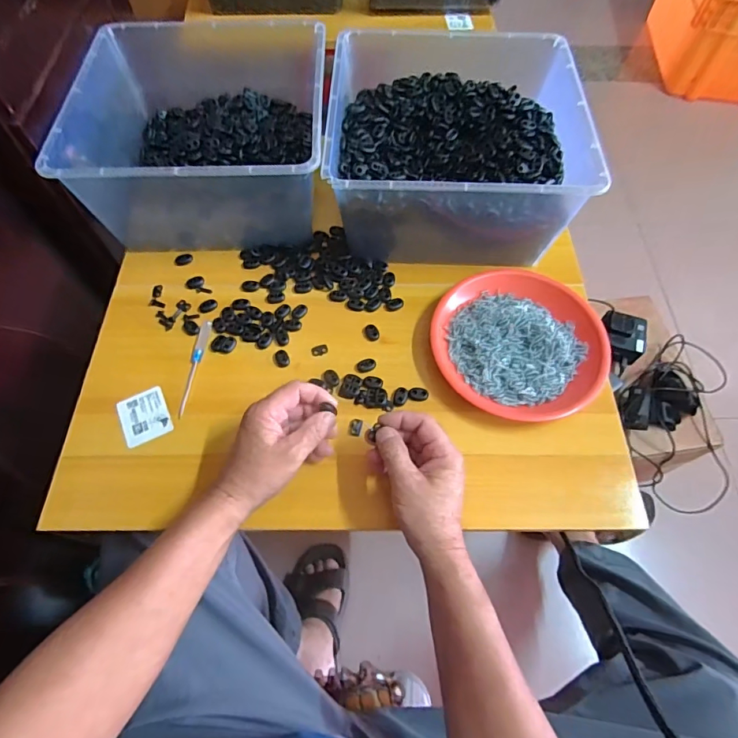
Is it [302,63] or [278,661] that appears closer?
[278,661]

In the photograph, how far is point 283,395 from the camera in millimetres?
432

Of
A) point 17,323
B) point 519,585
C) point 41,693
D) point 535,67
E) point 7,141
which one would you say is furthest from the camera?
point 519,585

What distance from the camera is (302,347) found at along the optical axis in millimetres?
542

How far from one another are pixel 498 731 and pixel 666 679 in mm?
287

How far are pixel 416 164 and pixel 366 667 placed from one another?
64.1 centimetres

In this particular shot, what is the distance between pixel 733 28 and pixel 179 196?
1835mm

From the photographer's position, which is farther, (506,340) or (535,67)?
(535,67)

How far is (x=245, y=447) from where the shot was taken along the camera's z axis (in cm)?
41.1

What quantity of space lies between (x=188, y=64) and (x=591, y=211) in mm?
1444

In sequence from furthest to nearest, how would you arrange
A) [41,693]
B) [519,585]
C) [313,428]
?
[519,585] → [313,428] → [41,693]

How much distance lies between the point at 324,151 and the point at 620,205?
146.2 centimetres

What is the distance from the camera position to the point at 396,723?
48.1cm

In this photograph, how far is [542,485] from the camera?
0.463 meters

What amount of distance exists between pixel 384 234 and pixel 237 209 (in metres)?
0.207

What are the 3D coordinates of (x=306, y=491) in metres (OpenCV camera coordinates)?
(-0.062, 0.123, 0.460)

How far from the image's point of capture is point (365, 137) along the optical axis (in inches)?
22.40

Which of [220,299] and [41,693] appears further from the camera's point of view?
[220,299]

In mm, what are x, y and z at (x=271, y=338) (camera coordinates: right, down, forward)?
(-115, -37, 545)

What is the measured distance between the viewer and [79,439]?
1.600 feet

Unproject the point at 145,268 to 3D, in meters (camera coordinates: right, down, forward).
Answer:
(-0.291, -0.131, 0.598)

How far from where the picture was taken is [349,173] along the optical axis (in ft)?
1.756

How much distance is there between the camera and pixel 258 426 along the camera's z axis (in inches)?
16.44
